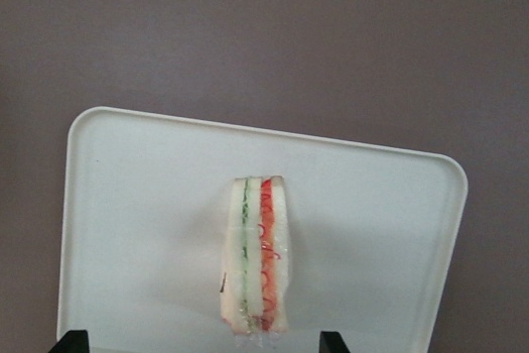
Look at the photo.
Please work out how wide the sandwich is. around 0.058 metres
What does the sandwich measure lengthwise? around 0.143 metres
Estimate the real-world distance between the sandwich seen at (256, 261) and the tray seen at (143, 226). around 0.124 metres
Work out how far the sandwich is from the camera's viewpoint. around 0.336 metres
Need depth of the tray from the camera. around 0.388 metres
